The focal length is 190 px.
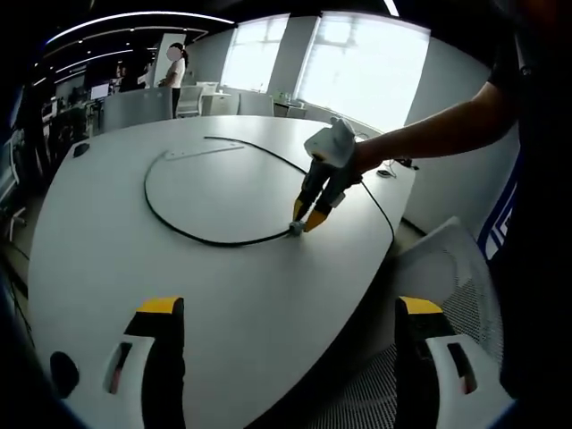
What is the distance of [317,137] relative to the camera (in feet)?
0.898

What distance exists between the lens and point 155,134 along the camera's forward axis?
0.600 m

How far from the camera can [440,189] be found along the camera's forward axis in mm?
1706

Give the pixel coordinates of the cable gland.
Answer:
(294, 229)

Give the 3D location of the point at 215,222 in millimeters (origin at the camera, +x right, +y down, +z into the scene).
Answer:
(-129, 11, 314)

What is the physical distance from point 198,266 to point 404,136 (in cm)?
38.7

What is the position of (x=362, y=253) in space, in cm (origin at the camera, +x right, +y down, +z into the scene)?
(14.4, 7.3, 35.0)

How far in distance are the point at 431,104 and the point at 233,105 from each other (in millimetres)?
3314

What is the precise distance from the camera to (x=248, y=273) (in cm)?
25.4

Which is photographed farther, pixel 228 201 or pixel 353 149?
pixel 228 201

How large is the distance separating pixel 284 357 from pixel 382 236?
0.356 metres

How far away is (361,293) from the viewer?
27.0cm

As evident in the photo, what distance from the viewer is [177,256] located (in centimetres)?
23.8

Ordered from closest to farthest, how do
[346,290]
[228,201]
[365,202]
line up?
[346,290]
[228,201]
[365,202]

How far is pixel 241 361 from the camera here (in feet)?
0.510

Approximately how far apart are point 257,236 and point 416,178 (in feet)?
7.524

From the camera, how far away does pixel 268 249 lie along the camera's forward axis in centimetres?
30.0

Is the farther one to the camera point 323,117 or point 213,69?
point 213,69
